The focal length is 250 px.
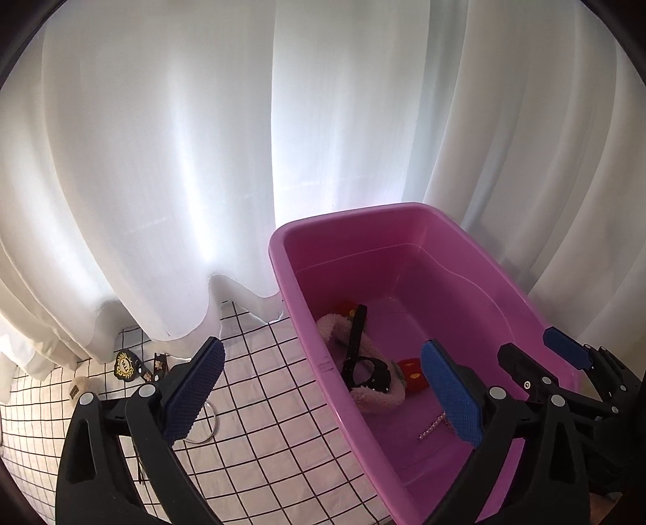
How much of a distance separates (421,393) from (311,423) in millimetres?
169

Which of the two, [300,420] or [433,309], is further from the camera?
[433,309]

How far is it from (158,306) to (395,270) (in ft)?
1.158

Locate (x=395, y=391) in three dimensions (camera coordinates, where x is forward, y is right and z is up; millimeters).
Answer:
(273, 89, -151)

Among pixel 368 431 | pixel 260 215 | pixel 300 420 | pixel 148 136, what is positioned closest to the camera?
pixel 368 431

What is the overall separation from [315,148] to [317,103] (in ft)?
0.191

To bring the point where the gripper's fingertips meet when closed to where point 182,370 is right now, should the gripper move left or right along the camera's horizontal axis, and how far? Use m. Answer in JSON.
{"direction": "left", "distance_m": 0.054}

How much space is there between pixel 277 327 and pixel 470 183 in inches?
14.93

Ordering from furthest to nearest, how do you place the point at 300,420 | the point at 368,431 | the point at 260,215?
1. the point at 300,420
2. the point at 260,215
3. the point at 368,431

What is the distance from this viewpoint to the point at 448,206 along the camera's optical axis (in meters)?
0.335

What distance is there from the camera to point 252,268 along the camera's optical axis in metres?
0.319

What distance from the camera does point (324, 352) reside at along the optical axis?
0.174 metres

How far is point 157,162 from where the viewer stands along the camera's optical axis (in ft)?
0.590

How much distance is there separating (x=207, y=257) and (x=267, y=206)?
0.148 metres

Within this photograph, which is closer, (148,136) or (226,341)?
(148,136)

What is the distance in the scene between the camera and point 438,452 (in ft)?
0.833

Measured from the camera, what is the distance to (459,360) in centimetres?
33.1

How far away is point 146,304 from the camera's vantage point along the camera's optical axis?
0.756 feet

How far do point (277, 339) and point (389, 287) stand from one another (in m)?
0.211

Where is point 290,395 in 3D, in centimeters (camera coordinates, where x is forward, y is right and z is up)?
(32.0, -4.7, -17.9)

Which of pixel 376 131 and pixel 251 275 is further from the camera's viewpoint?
pixel 251 275

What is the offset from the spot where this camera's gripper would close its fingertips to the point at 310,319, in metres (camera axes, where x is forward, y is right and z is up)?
(0.063, -0.010, -0.004)

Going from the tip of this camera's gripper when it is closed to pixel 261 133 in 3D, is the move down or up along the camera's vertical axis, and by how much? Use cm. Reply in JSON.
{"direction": "up", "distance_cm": 16.2}

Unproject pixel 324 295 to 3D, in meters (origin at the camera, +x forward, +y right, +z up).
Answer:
(0.359, 0.001, -0.037)

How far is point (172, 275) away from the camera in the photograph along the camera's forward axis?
0.242 m

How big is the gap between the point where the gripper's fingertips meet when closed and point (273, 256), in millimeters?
130

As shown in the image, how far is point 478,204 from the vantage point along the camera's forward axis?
0.374 m
